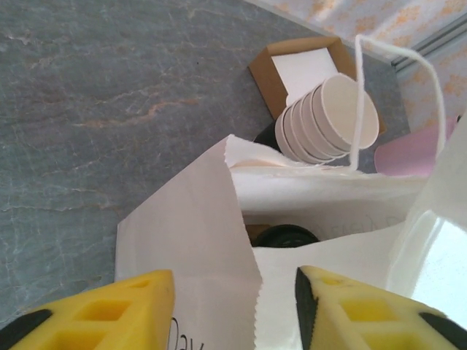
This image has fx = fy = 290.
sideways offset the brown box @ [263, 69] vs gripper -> Right by 48 millimeters
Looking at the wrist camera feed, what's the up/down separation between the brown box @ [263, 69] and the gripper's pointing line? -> Up by 24 millimeters
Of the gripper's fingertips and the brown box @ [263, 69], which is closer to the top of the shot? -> The brown box @ [263, 69]
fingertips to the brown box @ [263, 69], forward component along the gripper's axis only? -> 436 millimeters
